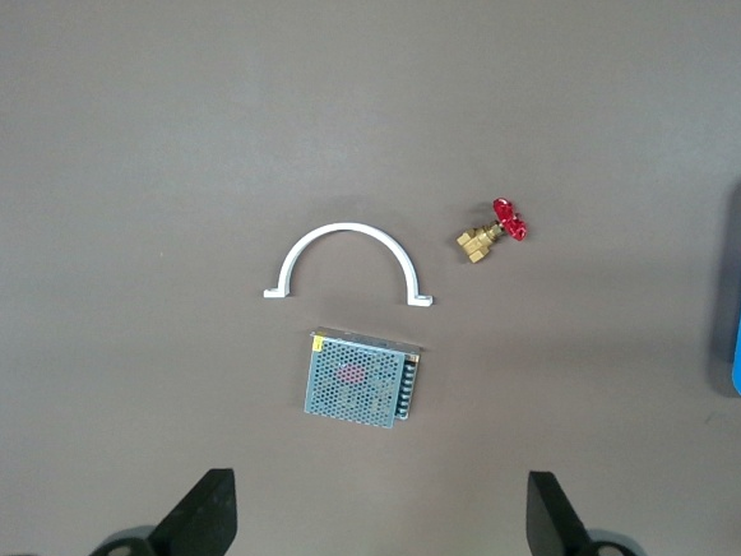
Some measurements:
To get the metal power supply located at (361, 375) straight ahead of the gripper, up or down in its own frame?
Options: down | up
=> down
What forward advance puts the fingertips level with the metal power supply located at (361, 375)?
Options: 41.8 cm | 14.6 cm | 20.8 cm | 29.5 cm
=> 41.8 cm
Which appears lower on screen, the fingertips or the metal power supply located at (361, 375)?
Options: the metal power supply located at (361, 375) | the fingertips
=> the fingertips
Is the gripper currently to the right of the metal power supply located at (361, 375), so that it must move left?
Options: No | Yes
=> Yes
